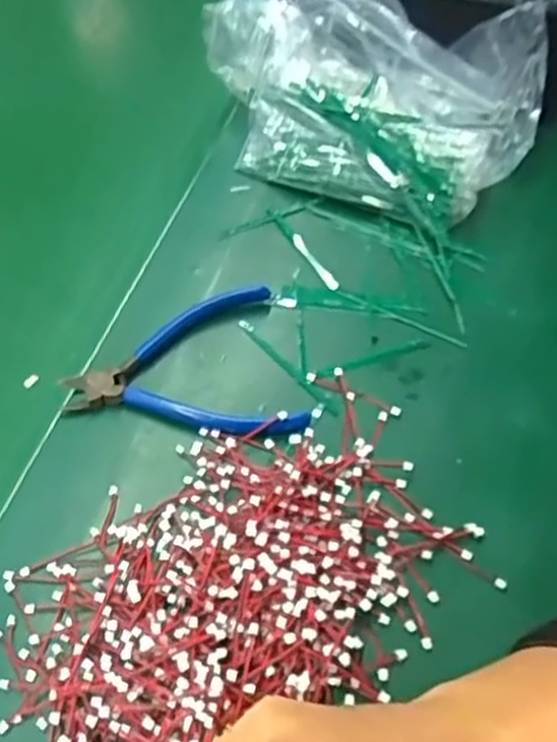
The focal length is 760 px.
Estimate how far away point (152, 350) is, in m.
0.45
